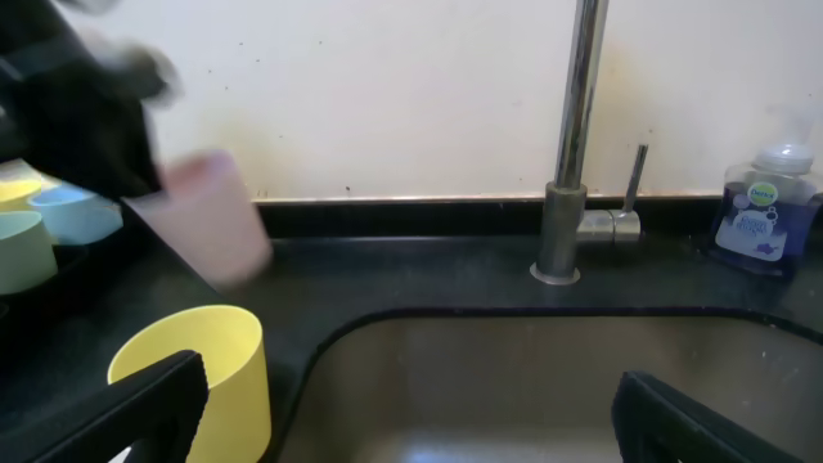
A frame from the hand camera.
Please say if the pink cup at (211, 215) is on the left or right of the tool.
left

Please say if the faucet at (574, 142) is on the left or right of the tool.
right

Please say if the yellow cup at (237, 405) is on the left or right of the tool.
left

As the gripper's camera sees it, which way, up or down, to aim at the yellow cup at (237, 405)?
down

